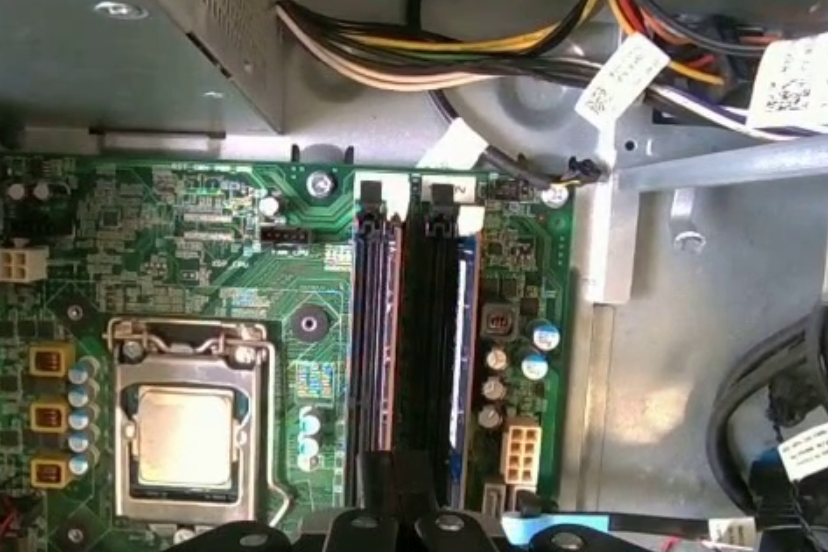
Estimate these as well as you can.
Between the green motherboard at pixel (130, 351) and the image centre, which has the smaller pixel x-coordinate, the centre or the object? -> the object
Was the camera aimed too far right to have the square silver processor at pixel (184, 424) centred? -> yes
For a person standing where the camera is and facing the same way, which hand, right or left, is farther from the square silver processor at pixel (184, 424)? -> right
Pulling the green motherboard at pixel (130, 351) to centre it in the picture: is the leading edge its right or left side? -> right
